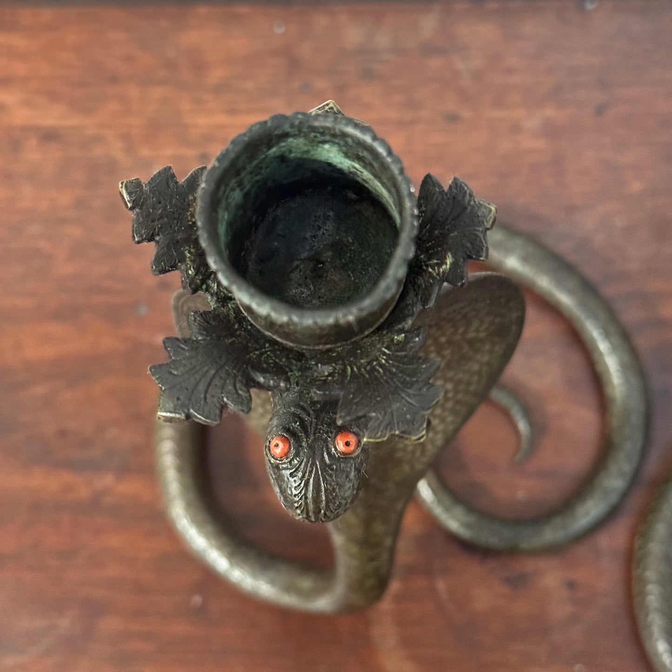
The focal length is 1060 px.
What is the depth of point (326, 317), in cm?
13.4
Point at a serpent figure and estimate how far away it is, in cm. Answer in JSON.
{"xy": [354, 347], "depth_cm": 15.2}
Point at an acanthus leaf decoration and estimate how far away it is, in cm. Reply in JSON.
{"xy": [216, 368], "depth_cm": 15.0}
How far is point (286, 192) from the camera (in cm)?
15.5
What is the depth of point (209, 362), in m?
0.15
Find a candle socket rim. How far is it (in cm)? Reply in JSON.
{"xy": [279, 309], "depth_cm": 13.4}
